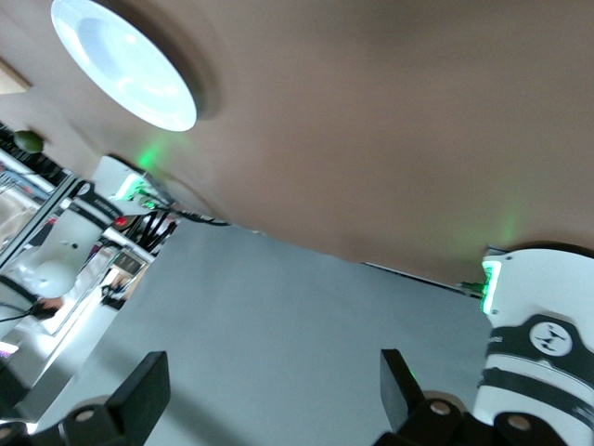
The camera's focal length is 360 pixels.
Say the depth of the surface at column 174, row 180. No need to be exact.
926 mm
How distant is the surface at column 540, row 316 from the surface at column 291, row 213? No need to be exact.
457 mm
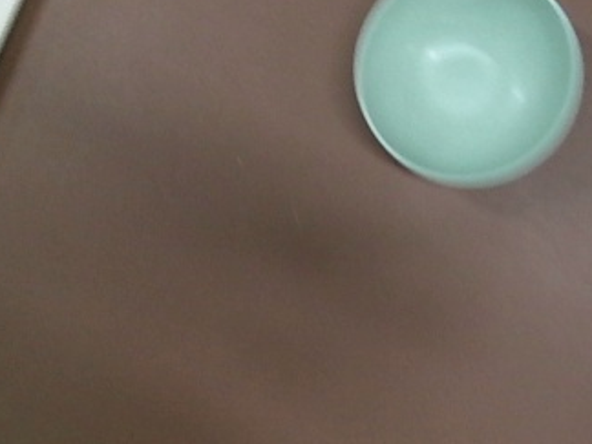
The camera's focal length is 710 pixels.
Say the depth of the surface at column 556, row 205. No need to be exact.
456 mm
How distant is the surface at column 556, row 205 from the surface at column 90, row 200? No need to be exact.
330 mm
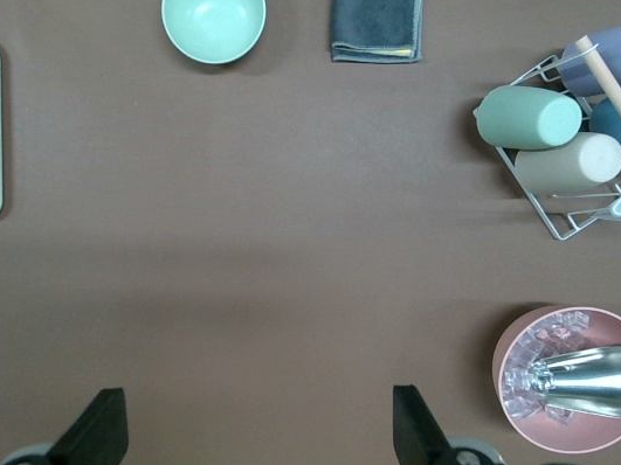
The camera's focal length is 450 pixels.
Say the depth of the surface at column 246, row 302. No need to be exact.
670 mm
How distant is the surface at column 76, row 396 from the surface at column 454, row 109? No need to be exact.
709 mm
